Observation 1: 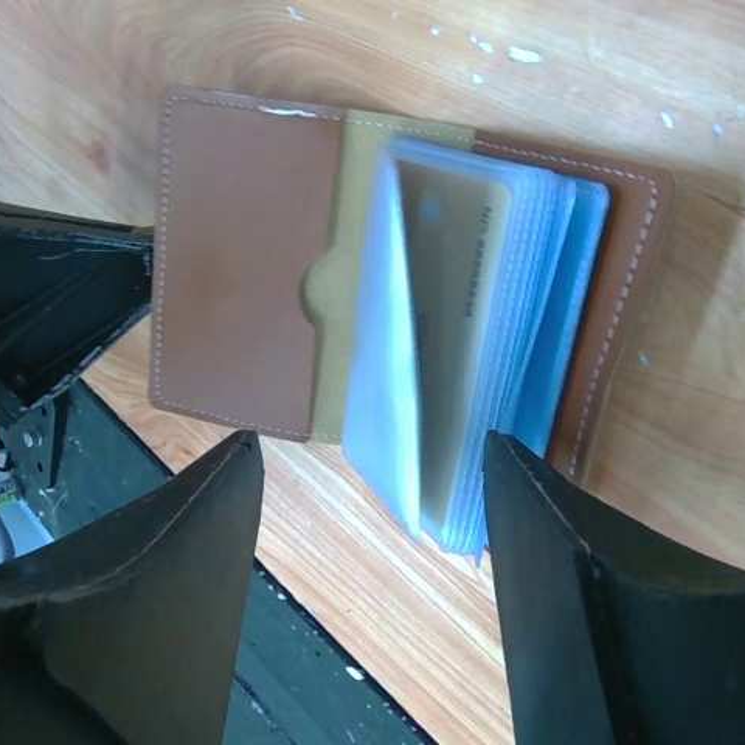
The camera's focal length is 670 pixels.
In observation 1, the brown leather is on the left.
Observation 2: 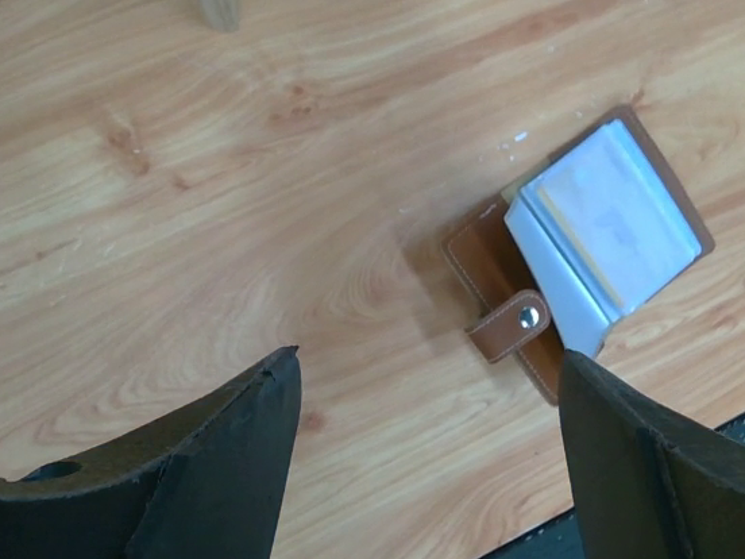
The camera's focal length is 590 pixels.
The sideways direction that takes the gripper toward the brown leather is right.
